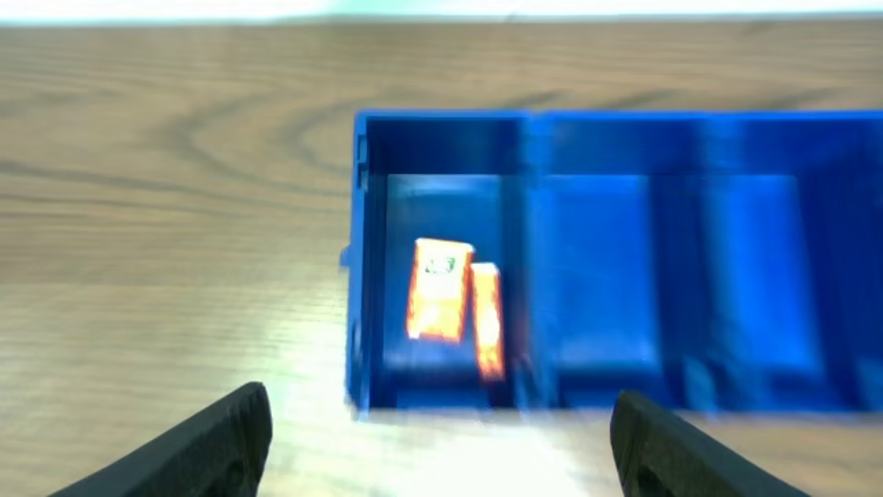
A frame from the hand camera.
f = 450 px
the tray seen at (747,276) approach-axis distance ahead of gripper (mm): 204
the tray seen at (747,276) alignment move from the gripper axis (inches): right: 8, then down: 3
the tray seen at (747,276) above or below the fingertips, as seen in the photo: above
